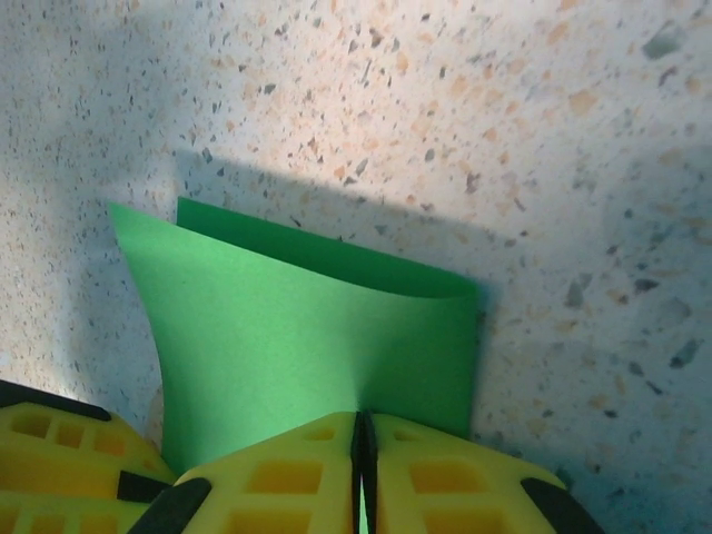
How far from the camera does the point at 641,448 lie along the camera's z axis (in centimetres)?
6.5

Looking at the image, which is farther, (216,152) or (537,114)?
(216,152)

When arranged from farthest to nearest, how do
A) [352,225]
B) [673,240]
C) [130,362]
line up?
[130,362] → [352,225] → [673,240]

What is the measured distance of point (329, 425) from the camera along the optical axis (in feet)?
0.268

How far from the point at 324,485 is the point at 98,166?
14.7 centimetres

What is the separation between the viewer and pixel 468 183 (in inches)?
3.04

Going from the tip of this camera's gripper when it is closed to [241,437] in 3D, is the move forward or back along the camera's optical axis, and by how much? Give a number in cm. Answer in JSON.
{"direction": "forward", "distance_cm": 2.8}

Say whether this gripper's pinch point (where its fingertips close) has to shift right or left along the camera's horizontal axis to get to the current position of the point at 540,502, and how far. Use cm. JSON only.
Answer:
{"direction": "right", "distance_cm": 2.3}

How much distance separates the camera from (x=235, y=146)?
0.369 ft

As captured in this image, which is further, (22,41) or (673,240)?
(22,41)

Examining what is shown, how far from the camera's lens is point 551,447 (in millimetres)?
73

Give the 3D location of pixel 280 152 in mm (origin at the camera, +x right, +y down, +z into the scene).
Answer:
(-18, -28, 103)

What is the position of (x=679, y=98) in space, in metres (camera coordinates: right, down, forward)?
(0.044, -0.024, 0.059)

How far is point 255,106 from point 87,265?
0.358 ft

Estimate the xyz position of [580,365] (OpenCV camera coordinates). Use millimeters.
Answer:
(36, 15, 69)

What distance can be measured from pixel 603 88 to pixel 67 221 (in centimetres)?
19.2

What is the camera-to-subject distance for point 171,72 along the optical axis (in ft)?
0.412

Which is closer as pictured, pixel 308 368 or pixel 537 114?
pixel 537 114

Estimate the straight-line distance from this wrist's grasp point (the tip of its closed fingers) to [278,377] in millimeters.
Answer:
28

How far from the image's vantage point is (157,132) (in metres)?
0.133

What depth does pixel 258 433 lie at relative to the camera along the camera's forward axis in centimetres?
11.7

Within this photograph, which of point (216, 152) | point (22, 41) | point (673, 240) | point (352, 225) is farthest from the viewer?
point (22, 41)

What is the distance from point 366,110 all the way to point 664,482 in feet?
0.266

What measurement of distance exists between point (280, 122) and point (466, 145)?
0.154 ft

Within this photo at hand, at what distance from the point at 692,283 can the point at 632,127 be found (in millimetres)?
24

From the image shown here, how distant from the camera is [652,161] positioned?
0.061m

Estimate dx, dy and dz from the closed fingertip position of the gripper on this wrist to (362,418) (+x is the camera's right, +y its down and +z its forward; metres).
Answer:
(0.000, -0.005, -0.005)
